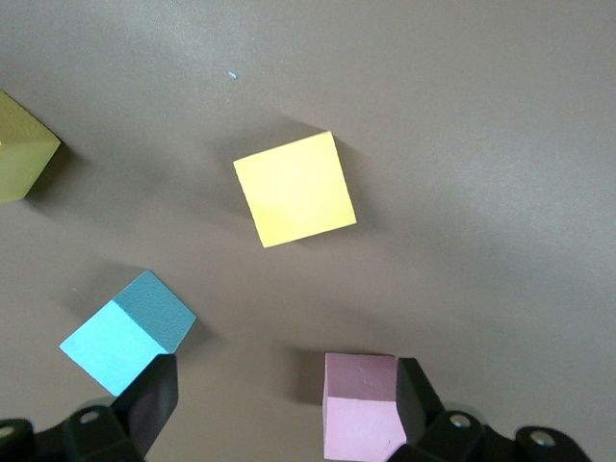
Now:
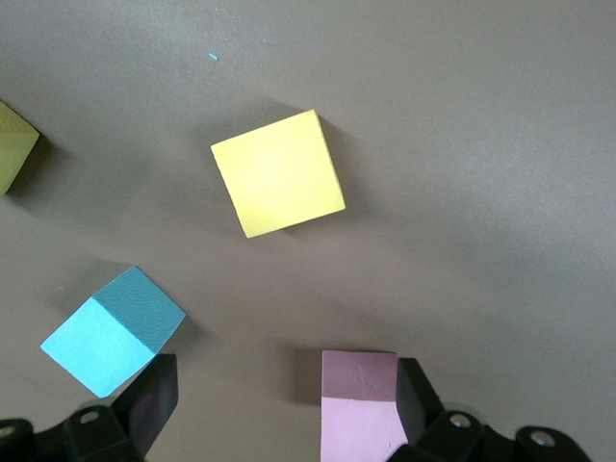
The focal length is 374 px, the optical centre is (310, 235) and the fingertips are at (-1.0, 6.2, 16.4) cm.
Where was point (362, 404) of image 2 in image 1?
[365, 404]
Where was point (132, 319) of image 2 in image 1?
[149, 321]
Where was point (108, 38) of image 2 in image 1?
[132, 53]
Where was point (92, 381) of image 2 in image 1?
[108, 380]
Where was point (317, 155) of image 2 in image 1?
[332, 173]
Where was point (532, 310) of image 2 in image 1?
[522, 317]
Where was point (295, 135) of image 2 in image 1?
[312, 154]
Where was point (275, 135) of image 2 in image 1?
[294, 153]
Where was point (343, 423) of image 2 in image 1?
[346, 421]
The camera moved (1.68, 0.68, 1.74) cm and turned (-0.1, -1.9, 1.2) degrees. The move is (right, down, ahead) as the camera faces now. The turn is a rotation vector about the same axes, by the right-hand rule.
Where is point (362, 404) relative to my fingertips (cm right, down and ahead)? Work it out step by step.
In image 1: (365, 404)
Lens distortion: small
With the camera's turn undone = (365, 404) rotated by (0.1, 1.9, -1.2) degrees = (381, 403)
Parallax in x = 381 − 362 = 19 px
Pixels from centre = 381 − 310 = 71 px
Depth = (focal length × move right − pixels from centre × move ahead) / parallax = (374 × 1.68 − 71 × 1.74) / 19 = (628.32 − 123.54) / 19 = 504.78 / 19 = 26.6 cm
Right of the camera = (x − centre x) × depth / focal length = (362 − 310) × 26.6 / 374 = 3.7 cm
Down from the camera = (y − centre y) × depth / focal length = (404 − 235) × 26.6 / 374 = 12.0 cm
Offset = (right, down, depth) − fingertips = (3.7, 12.0, 26.6) − (-1.0, 6.2, 16.4) = (4.7, 5.8, 10.2) cm
Between the fingers? no
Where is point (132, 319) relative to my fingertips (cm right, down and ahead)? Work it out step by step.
In image 1: (149, 321)
Lens distortion: small
With the camera's turn undone = (149, 321) rotated by (0.1, 1.9, -1.2) degrees = (165, 322)
Parallax in x = 165 − 132 = 33 px
Pixels from centre = 165 − 310 = -145 px
Depth = (focal length × move right − pixels from centre × move ahead) / parallax = (374 × 1.68 − (-145) × 1.74) / 33 = (628.32 − (-252.3)) / 33 = 880.62 / 33 = 26.7 cm
Right of the camera ≈ -12.9 cm
Down from the camera ≈ 6.0 cm
Offset = (right, down, depth) − fingertips = (-12.9, 6.0, 26.7) − (-1.0, 6.2, 16.4) = (-11.9, -0.2, 10.3) cm
Between the fingers? no
